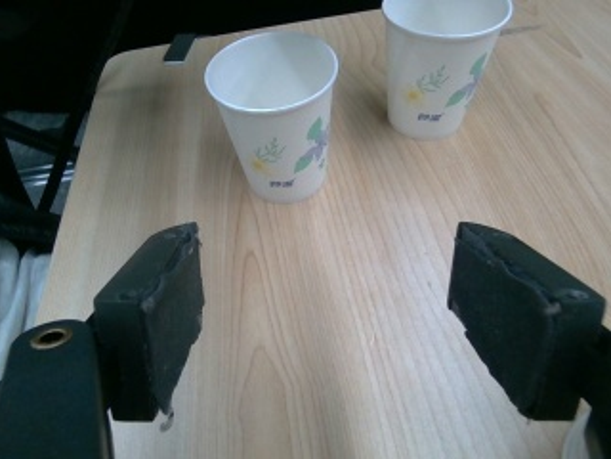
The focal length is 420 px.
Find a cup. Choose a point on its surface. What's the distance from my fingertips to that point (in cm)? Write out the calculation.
Where the fingertips would meet: pixel (326, 253), depth ≈ 11.2 cm
Cup: pixel (270, 75), depth ≈ 24.7 cm
Forward = object depth − fingertip depth = 24.7 − 11.2 = 13.5 cm
Right of the fingertips ≈ -2.3 cm
Down from the fingertips ≈ -9.8 cm
Straight-line distance = √(forward² + right² + down²) = √(13.5² + (-2.3)² + (-9.8)²) = 16.8 cm
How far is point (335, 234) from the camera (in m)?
0.25
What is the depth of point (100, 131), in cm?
32.4
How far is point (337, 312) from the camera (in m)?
0.22
